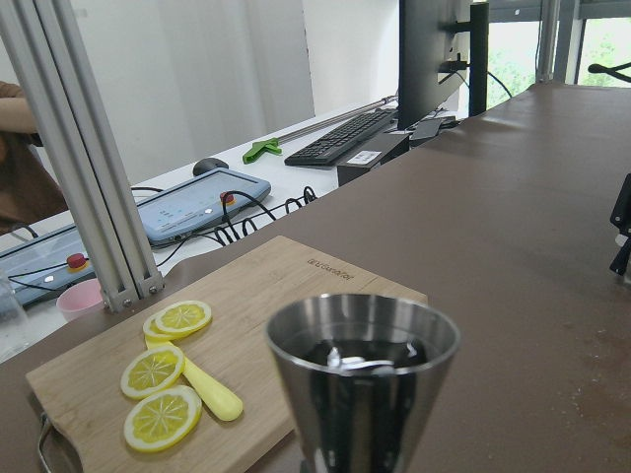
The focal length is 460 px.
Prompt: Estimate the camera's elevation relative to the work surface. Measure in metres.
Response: About 0.308 m

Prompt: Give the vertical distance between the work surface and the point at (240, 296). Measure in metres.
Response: About 0.017 m

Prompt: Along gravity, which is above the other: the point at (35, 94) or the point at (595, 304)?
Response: The point at (35, 94)

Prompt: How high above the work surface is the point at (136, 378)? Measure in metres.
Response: About 0.023 m

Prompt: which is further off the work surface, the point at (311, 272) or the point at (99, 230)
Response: The point at (99, 230)

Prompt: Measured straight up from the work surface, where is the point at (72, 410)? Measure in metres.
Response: About 0.016 m

